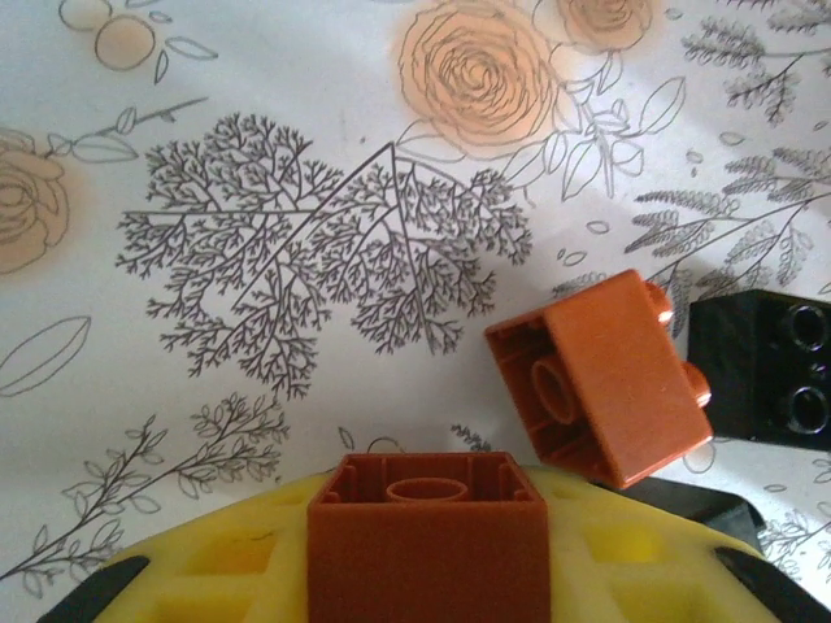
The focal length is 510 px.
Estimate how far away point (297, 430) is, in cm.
10.1
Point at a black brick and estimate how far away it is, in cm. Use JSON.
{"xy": [766, 367], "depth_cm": 10.0}
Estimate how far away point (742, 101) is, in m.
0.13
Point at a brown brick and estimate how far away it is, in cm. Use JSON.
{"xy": [430, 527], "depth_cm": 6.4}
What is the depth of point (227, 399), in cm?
9.9
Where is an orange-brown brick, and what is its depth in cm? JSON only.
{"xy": [599, 379], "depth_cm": 8.1}
